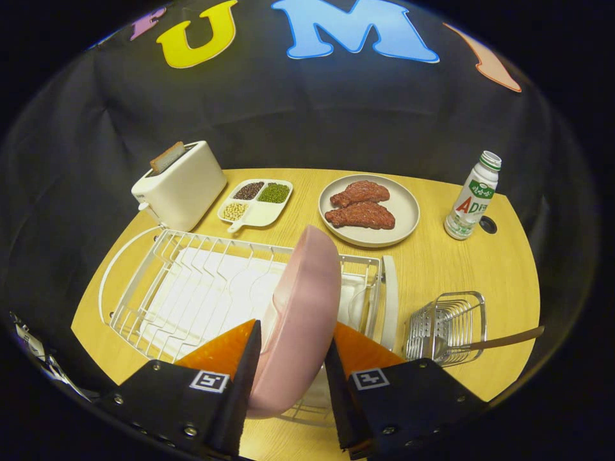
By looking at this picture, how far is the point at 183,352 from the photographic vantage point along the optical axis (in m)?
0.221

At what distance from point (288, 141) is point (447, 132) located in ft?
1.407

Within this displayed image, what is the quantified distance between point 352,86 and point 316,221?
0.379 m

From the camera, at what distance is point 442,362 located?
0.166 metres

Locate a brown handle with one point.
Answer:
[506,340]

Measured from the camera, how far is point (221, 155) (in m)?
0.625

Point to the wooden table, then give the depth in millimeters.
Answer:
(453, 262), 290 millimeters

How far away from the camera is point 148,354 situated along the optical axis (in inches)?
8.32

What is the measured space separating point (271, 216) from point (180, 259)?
0.711 feet

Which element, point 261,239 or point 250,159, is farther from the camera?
point 250,159

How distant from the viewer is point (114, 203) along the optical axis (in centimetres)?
64.5

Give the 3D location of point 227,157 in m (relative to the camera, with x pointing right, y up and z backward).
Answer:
(-0.261, 0.282, -0.627)

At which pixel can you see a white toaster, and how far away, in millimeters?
(184, 186), 401 millimeters

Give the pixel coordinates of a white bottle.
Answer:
(473, 196)

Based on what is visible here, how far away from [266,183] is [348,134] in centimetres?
26.0

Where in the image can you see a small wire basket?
[448,326]

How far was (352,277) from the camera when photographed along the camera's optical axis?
0.302 m

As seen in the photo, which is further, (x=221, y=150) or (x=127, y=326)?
(x=221, y=150)

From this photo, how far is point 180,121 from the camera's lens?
51.9cm

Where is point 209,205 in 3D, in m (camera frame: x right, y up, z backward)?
(-0.255, 0.076, -0.504)

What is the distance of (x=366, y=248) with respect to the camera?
1.125 ft

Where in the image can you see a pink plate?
(303, 307)

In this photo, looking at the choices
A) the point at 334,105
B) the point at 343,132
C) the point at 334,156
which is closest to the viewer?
the point at 334,105
